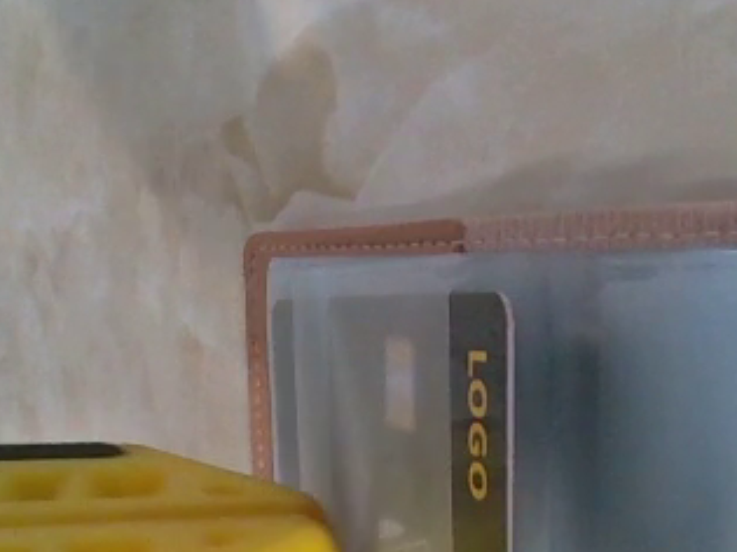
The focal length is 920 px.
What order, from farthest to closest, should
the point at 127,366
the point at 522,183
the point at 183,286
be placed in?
the point at 127,366 > the point at 183,286 > the point at 522,183

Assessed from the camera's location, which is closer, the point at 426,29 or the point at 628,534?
the point at 628,534

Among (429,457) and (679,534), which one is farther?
(429,457)

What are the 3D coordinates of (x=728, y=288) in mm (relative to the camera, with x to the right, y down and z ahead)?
(36, 1, 89)

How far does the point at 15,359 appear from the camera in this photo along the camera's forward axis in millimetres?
310

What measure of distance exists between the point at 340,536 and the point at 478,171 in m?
0.062

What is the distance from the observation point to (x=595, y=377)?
0.103m

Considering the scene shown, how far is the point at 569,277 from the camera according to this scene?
0.356 ft

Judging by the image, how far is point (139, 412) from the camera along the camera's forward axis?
228mm

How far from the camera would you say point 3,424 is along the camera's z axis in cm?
33.0

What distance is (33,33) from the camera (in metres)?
0.272

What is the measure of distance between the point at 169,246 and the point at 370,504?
0.091 metres

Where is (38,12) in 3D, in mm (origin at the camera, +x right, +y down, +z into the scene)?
(-86, -68, 267)

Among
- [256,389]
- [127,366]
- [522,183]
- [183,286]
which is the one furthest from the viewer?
[127,366]

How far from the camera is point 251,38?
17.3cm

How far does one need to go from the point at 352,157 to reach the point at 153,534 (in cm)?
6.5

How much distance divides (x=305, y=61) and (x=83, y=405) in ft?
0.464

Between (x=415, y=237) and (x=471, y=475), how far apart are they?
0.049 metres

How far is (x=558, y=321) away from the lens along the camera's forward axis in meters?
0.109

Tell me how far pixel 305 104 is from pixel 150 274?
74 mm

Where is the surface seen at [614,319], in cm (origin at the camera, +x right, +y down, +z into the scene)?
(2.8, 0.5, 10.2)

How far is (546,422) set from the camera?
4.28 inches

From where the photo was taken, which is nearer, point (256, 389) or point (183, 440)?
point (256, 389)
